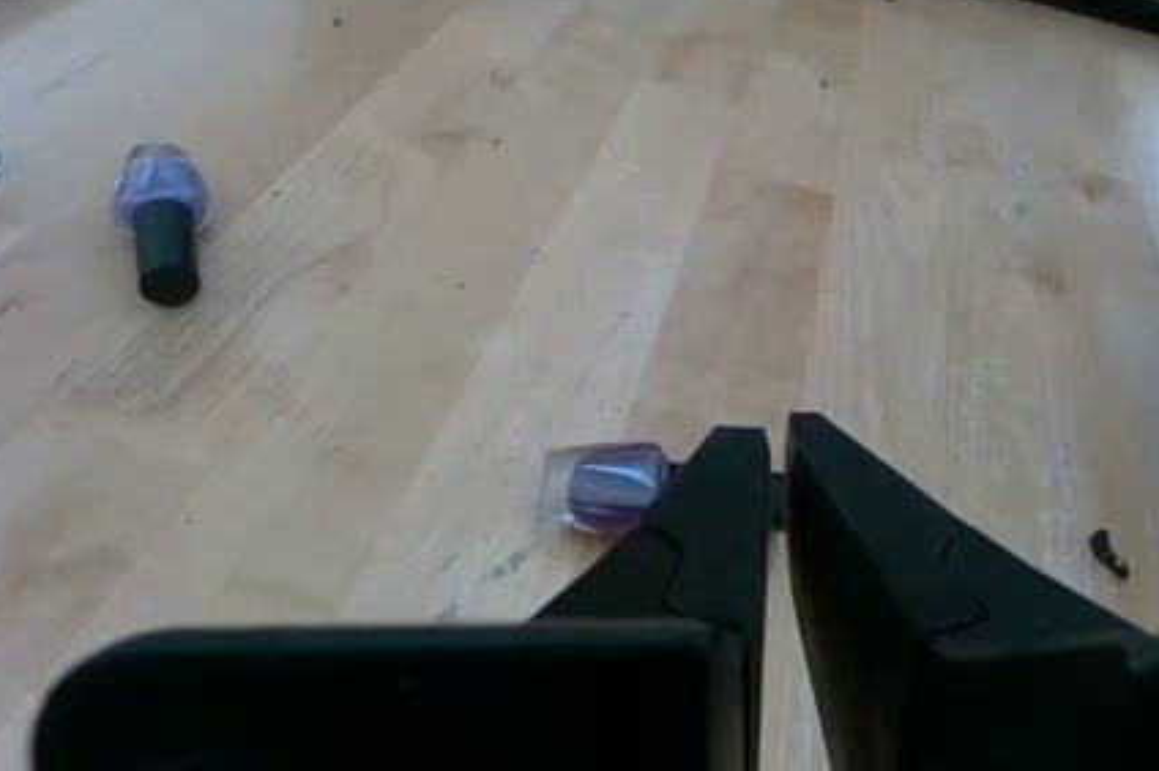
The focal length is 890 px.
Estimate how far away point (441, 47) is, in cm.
39.0
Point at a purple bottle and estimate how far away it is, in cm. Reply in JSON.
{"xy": [608, 479], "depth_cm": 22.0}
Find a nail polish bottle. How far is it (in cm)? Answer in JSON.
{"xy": [165, 209], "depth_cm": 25.9}
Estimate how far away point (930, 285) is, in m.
0.326
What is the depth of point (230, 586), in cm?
19.7
